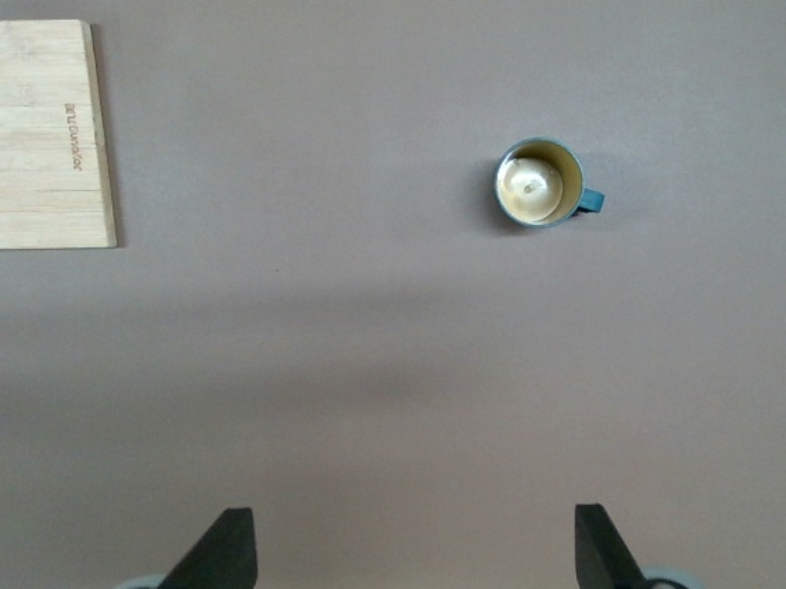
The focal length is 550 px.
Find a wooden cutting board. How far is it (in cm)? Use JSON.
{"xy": [54, 176], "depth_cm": 59.3}
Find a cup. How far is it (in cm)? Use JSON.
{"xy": [539, 180], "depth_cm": 59.2}
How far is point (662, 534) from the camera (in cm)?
65.6
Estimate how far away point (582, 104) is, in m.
0.58
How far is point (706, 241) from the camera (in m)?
0.59
